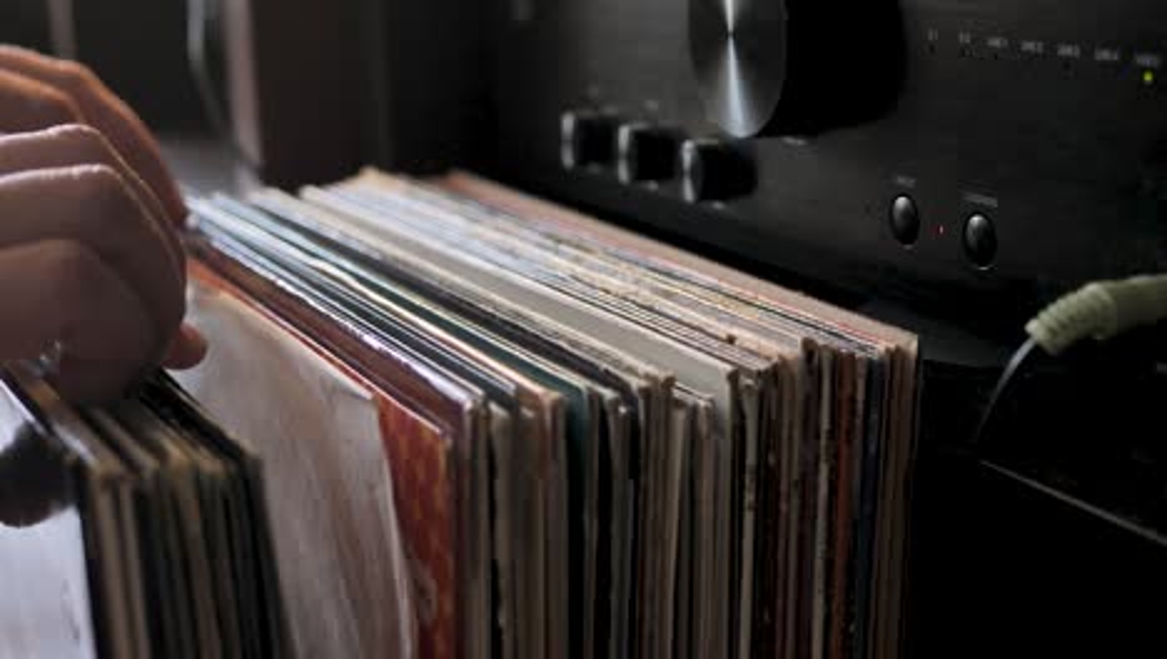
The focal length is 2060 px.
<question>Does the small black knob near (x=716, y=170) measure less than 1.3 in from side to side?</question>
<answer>Yes</answer>
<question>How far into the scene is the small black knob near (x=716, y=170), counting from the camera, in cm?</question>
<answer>Maybe 53.7 cm.</answer>
